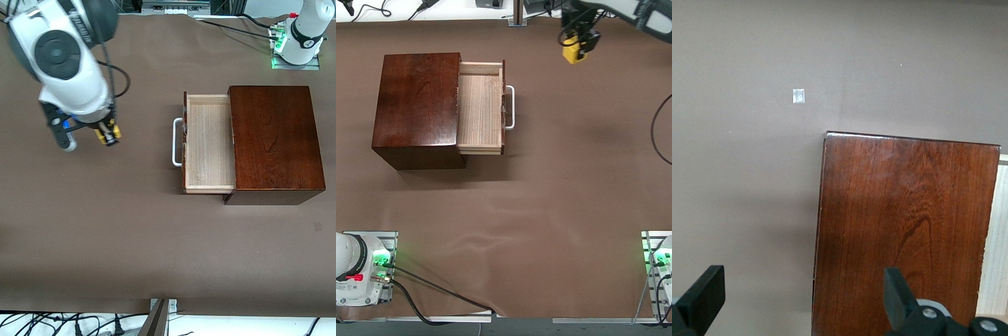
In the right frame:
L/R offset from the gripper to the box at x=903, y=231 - 13.1 centimeters to the right
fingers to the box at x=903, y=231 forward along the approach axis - 23.7 centimeters
